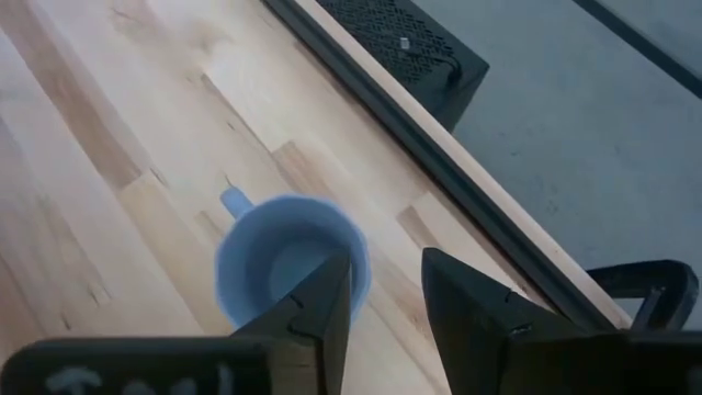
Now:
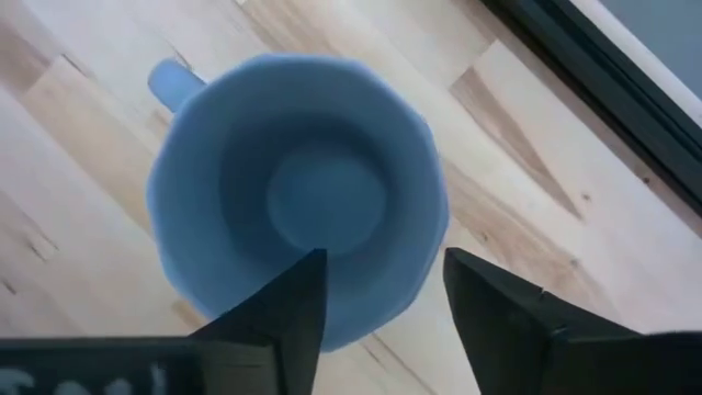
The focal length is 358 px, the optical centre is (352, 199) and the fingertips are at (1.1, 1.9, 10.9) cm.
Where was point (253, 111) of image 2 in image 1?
[279, 220]
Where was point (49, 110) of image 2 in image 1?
[135, 203]
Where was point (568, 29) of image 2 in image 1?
[469, 191]
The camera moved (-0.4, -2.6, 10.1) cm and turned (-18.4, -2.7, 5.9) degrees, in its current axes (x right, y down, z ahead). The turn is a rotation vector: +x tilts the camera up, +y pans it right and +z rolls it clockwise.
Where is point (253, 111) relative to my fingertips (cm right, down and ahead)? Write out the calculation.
Same point in image 1: (279, 220)
Lens distortion: small
With the camera's turn undone = (279, 220) rotated by (18.4, 2.7, -5.9) degrees = (291, 110)
Disparity in x = 291 − 253 = 38 px
Pixels from centre = 291 − 352 = -61 px
Depth = (focal length × move right − pixels from centre × move ahead) / disparity = (358 × (-0.4) − (-61) × 10.1) / 38 = (-143.2 − (-616.1)) / 38 = 472.9 / 38 = 12.4 cm
Right of the camera = (x − centre x) × depth / focal length = (253 − 352) × 12.4 / 358 = -3.4 cm
Down from the camera = (y − centre y) × depth / focal length = (111 − 199) × 12.4 / 358 = -3.0 cm
From the fingertips = (right, down, depth) − fingertips = (-3.4, -3.0, 12.4) − (1.1, 1.9, 10.9) = (-4.5, -4.9, 1.5) cm
Between the fingers? no
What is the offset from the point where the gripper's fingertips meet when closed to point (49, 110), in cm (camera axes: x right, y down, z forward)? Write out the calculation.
Same point in image 1: (135, 203)
Lens distortion: small
With the camera's turn undone = (135, 203) rotated by (18.4, 2.7, -5.9) degrees = (145, 108)
Disparity in x = 145 − 49 = 96 px
Pixels from centre = 145 − 352 = -207 px
Depth = (focal length × move right − pixels from centre × move ahead) / disparity = (358 × (-0.4) − (-207) × 10.1) / 96 = (-143.2 − (-2090.7)) / 96 = 1947.5 / 96 = 20.3 cm
Right of the camera ≈ -17.4 cm
Down from the camera ≈ -5.1 cm
From the fingertips = (right, down, depth) − fingertips = (-17.4, -5.1, 20.3) − (1.1, 1.9, 10.9) = (-18.5, -7.0, 9.4) cm
Between the fingers? no
